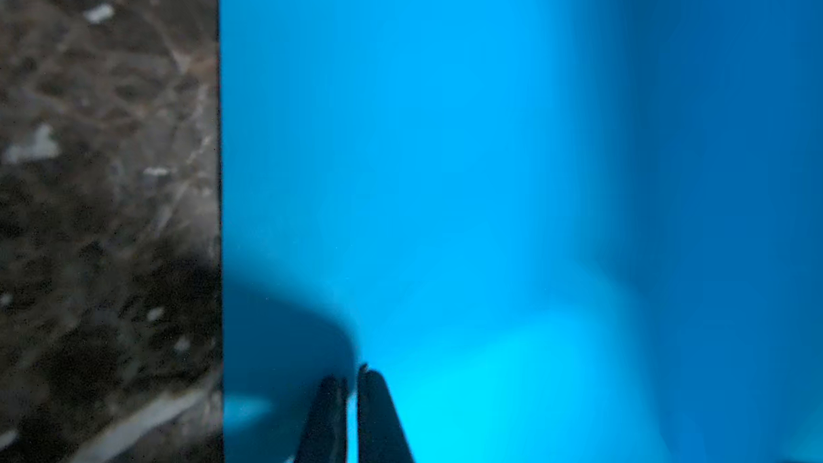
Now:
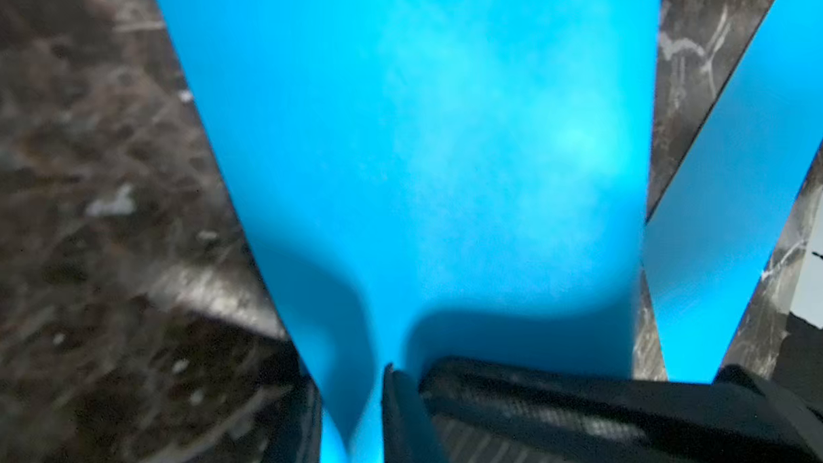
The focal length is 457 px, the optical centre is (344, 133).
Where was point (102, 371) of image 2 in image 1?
[65, 328]
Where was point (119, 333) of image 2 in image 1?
[75, 287]
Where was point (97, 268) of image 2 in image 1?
[32, 220]
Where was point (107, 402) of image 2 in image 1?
[79, 358]
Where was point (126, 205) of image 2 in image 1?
[49, 148]
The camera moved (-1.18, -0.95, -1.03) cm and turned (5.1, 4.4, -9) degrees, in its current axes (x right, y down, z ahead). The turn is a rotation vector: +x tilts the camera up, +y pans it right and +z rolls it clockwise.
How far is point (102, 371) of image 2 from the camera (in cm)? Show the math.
Match in image 1: (65, 328)
Lens distortion: small, but non-square pixels can throw off triangulation
Estimated depth ≈ 7.1 cm
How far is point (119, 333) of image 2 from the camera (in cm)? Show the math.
Match in image 1: (75, 287)
Lens distortion: small, but non-square pixels can throw off triangulation
Estimated depth ≈ 7.1 cm
